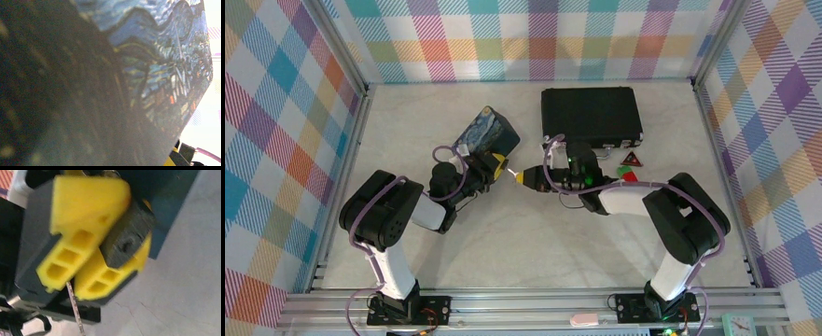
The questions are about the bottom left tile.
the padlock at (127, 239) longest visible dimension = 3.3cm.
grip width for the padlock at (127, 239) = 1.6cm.
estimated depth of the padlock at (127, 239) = 11.5cm.
